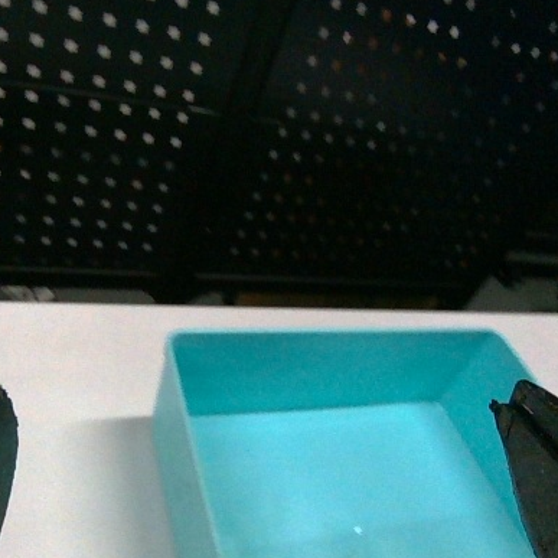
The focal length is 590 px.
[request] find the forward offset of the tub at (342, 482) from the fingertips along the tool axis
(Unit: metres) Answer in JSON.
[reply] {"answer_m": 0.26}
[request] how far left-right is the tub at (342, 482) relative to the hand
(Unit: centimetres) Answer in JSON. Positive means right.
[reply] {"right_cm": 10}
